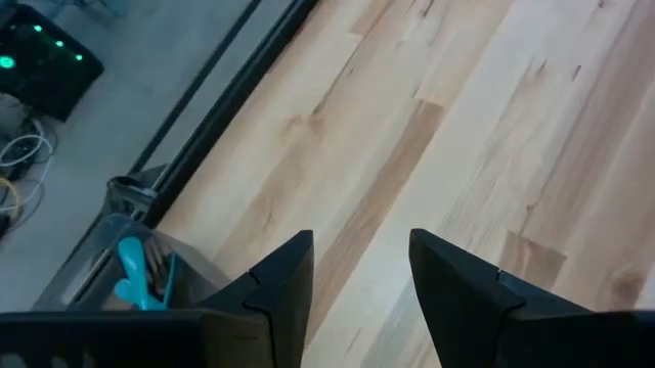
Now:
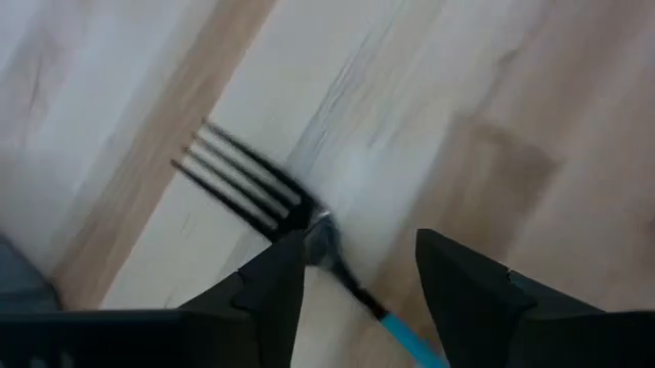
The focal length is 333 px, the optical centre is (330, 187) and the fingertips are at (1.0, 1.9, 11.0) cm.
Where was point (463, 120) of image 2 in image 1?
[513, 235]
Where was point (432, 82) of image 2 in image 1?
[495, 215]
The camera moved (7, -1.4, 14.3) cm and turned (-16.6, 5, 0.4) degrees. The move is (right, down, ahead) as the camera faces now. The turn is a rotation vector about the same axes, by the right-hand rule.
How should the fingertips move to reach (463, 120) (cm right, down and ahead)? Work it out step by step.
In image 1: (513, 235)
Lens distortion: small, but the shift is too small to rely on once the turn is undone
Depth by eye: about 12.8 cm
Right of the camera = (x - centre x) * depth / focal length = (463 - 330) * 12.8 / 333 = 5.1 cm
Down from the camera = (y - centre y) * depth / focal length = (120 - 187) * 12.8 / 333 = -2.6 cm
From the fingertips = (right, down, depth) - fingertips = (5.1, -2.6, 12.8) - (1.0, 1.9, 11.0) = (4.1, -4.5, 1.8) cm
Is that point where the fingertips would close? no
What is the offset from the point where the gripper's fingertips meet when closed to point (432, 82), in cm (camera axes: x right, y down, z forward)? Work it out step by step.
In image 1: (495, 215)
Lens distortion: small, but the shift is too small to rely on once the turn is undone
Depth by eye: about 13.3 cm
Right of the camera = (x - centre x) * depth / focal length = (432 - 330) * 13.3 / 333 = 4.1 cm
Down from the camera = (y - centre y) * depth / focal length = (82 - 187) * 13.3 / 333 = -4.2 cm
From the fingertips = (right, down, depth) - fingertips = (4.1, -4.2, 13.3) - (1.0, 1.9, 11.0) = (3.1, -6.1, 2.3) cm
Is that point where the fingertips would close? no
